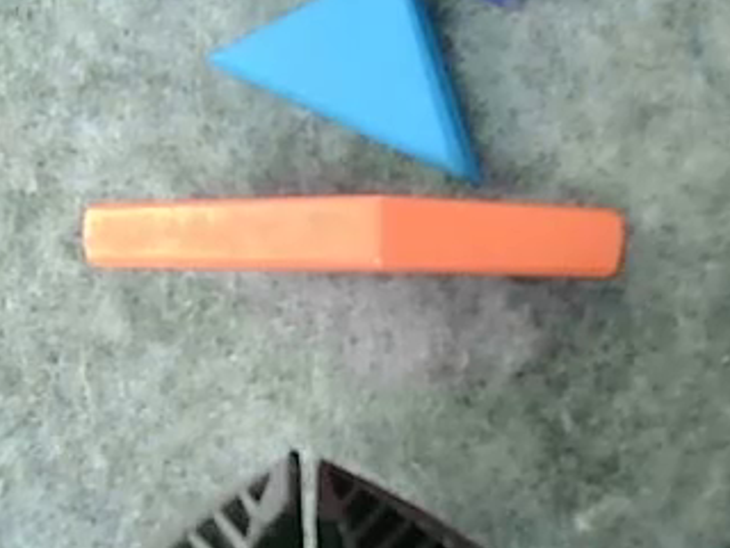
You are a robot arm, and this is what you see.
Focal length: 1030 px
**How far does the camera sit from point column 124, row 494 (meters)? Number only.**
0.19

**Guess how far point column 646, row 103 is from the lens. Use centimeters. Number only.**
16

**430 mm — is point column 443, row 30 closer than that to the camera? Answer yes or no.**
Yes.

